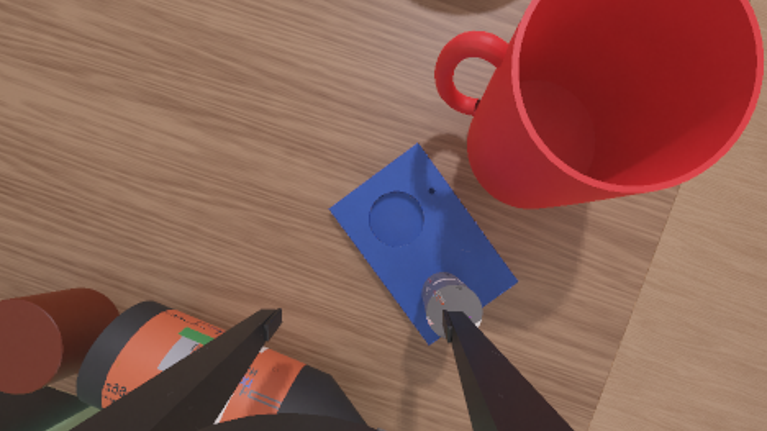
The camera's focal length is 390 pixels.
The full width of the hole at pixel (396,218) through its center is 1.4 inches.
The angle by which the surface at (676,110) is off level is 90 deg.
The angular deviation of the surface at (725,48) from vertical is 0 deg.
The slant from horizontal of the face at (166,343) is 50 deg.
